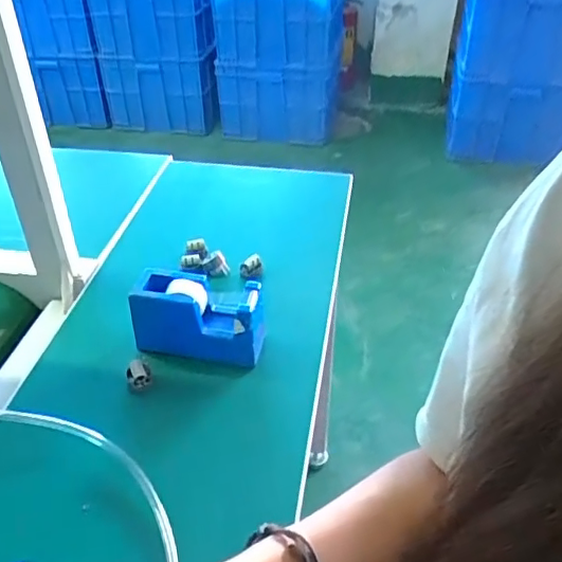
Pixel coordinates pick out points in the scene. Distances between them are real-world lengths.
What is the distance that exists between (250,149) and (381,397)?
1.326m

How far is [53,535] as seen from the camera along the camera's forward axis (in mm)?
474

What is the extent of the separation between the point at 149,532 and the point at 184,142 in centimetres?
205.8

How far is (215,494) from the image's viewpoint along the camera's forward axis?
57.8cm

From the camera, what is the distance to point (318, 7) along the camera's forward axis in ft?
6.642

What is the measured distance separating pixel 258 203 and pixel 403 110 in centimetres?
181.0

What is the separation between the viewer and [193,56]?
7.461ft

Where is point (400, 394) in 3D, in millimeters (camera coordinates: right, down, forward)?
(293, 278, 1477)

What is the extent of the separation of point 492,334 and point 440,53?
2315 mm

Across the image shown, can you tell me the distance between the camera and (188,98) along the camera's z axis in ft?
9.270

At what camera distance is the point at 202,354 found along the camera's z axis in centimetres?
60.9

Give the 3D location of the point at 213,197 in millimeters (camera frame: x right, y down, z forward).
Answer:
(-102, -126, 885)

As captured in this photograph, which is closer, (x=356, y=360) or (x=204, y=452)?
(x=204, y=452)

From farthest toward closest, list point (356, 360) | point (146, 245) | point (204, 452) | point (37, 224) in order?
point (356, 360), point (146, 245), point (37, 224), point (204, 452)

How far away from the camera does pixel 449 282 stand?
1.809 metres

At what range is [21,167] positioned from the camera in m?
0.622

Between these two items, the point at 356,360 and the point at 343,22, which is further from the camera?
the point at 343,22

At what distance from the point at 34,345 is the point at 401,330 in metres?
1.132

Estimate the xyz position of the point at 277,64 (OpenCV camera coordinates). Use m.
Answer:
(-0.013, -0.811, 2.196)

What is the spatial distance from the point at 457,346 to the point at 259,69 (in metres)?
2.021

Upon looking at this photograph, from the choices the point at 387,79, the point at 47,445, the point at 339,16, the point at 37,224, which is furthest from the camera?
the point at 387,79

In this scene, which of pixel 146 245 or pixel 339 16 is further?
pixel 339 16

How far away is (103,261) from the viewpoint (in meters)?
0.728
